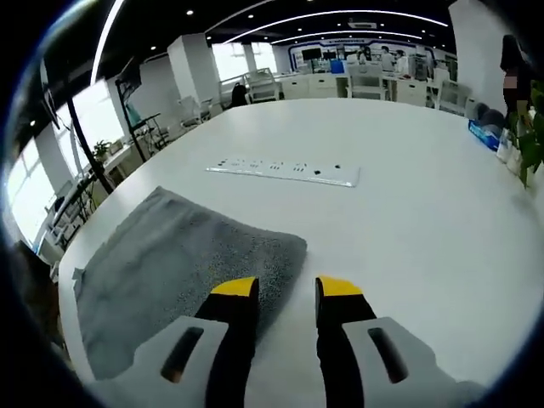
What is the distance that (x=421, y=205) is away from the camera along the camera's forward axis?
0.177 meters

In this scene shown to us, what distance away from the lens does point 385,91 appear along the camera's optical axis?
166.9cm

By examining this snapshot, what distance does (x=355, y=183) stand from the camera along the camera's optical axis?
9.20 inches

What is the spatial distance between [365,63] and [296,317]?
10.518 feet

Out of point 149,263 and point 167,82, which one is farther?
point 167,82

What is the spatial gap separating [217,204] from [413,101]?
2.456m

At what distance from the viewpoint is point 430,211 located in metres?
0.166

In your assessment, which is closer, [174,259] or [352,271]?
[352,271]

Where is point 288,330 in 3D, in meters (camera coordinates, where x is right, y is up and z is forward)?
(0.006, -0.106, 0.116)

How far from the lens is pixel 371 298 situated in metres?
0.120

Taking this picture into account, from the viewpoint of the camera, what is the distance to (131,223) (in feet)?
0.887

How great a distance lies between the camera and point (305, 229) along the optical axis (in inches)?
7.57

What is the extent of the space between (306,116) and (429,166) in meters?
0.384

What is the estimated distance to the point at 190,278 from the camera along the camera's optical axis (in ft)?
0.546

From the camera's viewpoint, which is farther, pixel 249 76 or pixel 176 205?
pixel 249 76

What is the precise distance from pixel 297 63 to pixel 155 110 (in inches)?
196.56

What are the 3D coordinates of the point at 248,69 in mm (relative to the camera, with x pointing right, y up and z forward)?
(-1092, 4332, 4804)

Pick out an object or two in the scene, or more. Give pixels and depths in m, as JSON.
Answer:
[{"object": "white table", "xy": [425, 212], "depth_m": 0.167}]
